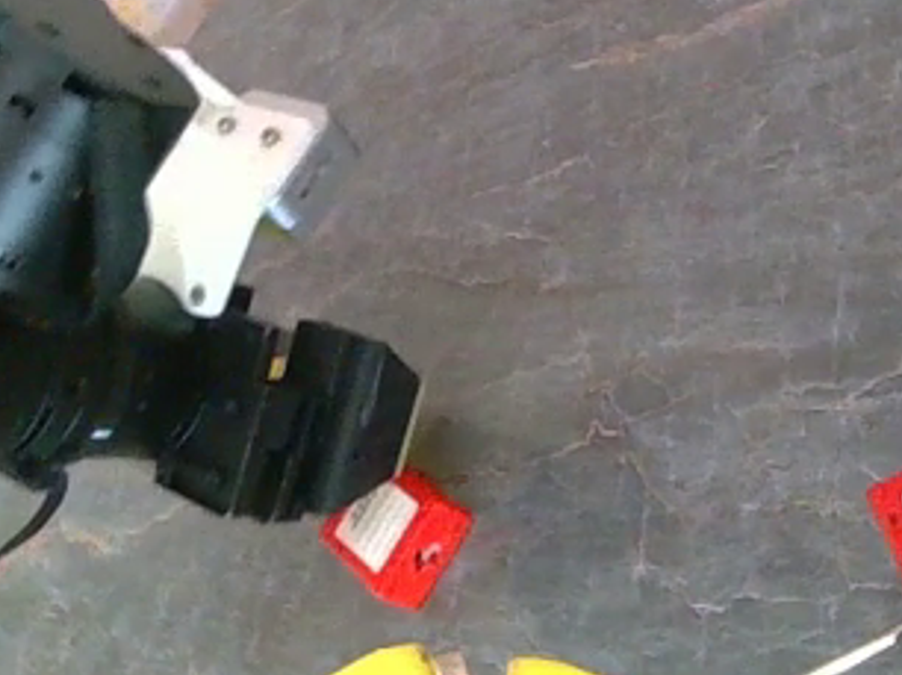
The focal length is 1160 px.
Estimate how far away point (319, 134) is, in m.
0.360
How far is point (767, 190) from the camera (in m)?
0.383
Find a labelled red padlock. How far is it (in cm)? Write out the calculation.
Position in the image: (402, 532)
Edge pixels: (360, 580), (438, 487)
Span in pixels = √((438 - 360)² + (580 - 487)²) = 121 px
Actual span ≈ 4.1 cm
Depth = focal length · actual span / span in pixels = 1160 · 4.1 / 121 = 39.3 cm
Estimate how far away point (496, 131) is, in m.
0.492
